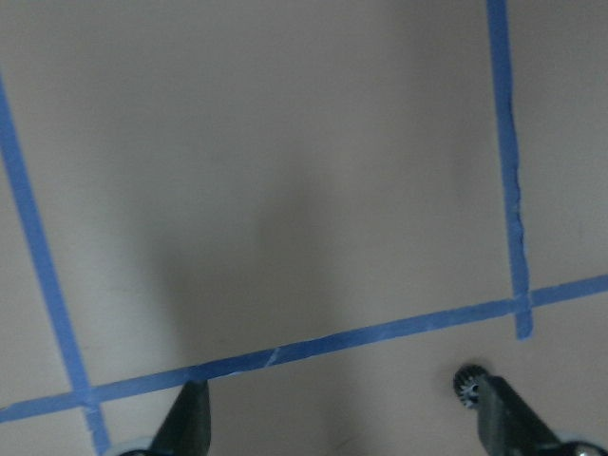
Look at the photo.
State the lateral offset of the small black toothed bearing gear seen at (467, 375) with respect to the gripper tips. (in mm) 77 right
Along the approach axis, how far is the small black toothed bearing gear seen at (467, 375) ahead of the jaws in mm? 83
